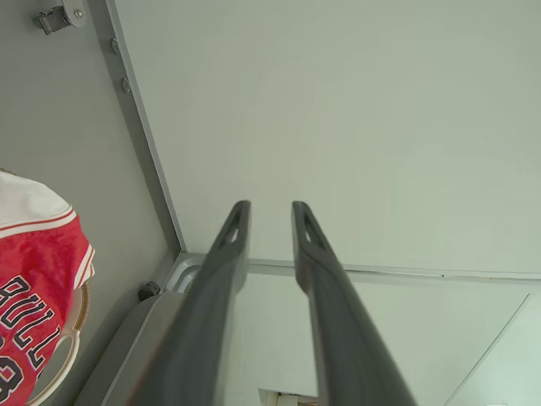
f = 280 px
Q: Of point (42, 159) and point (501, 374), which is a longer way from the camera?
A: point (501, 374)
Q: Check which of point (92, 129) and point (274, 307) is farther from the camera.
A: point (274, 307)
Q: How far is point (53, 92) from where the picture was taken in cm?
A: 51.0
